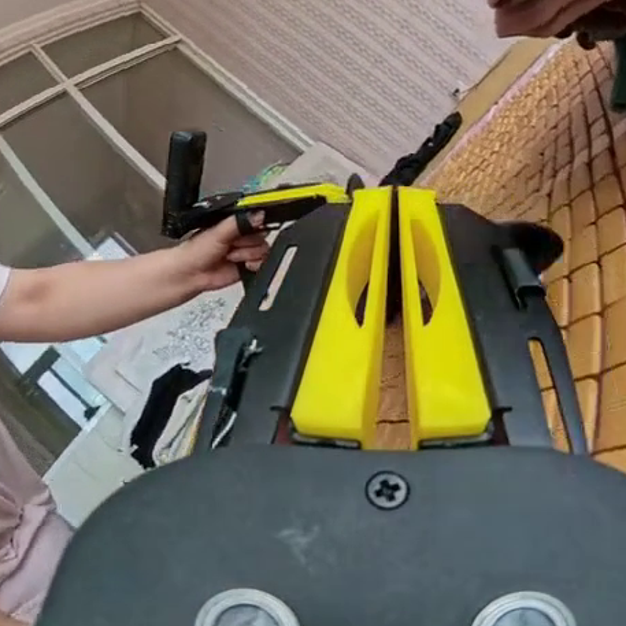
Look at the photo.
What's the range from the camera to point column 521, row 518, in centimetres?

4.8 cm.

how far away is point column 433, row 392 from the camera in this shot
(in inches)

2.7 in.

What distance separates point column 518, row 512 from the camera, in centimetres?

4.8 cm.

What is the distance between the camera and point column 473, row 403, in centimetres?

6.6 cm.

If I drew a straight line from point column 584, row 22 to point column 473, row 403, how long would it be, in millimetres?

298 mm.

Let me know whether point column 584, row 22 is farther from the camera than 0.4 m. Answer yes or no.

No.

